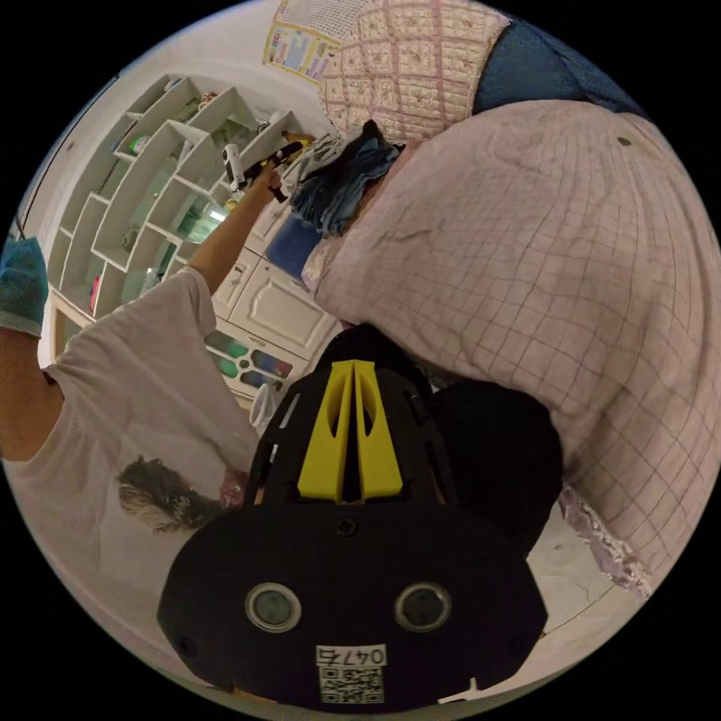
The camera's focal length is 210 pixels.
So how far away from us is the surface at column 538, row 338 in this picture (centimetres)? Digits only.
17.3
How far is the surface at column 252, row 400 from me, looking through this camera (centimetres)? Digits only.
225.7
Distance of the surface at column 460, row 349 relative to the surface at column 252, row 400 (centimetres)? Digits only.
247.9
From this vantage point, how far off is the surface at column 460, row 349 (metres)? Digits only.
0.256
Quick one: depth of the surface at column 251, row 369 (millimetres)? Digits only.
2181
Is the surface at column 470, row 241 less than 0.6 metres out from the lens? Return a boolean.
true
